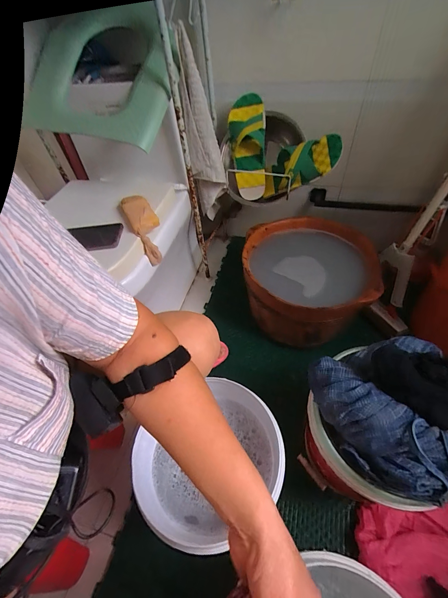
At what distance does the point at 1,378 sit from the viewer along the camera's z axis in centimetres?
21.0

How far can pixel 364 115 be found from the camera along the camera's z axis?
822mm

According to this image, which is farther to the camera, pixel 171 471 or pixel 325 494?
pixel 325 494

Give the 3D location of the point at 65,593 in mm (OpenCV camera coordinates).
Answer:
(-317, 590, 559)

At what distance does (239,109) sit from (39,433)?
82.9cm

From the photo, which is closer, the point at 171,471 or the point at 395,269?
the point at 171,471

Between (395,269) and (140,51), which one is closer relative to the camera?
(140,51)

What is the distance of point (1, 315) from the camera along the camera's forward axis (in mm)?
200

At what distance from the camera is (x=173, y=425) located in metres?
0.28

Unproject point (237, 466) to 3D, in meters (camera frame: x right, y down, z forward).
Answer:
(0.013, 0.161, 0.268)

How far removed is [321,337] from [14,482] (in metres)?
0.71

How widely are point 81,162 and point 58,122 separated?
0.447 feet

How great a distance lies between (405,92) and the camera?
0.69 m

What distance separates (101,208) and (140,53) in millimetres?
372

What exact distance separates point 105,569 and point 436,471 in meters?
0.67

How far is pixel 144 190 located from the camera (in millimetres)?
835

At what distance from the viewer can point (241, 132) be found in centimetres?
75.0

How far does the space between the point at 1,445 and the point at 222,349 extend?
659 mm

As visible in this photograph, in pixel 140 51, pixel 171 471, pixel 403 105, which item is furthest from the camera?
pixel 403 105

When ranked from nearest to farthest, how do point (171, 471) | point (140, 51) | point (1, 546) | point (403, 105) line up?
1. point (1, 546)
2. point (171, 471)
3. point (140, 51)
4. point (403, 105)

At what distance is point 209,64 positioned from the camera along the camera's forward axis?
72.1cm

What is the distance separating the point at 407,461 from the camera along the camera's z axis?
15.58 inches

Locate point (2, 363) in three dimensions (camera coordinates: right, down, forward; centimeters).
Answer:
(-16.3, 4.7, 20.5)
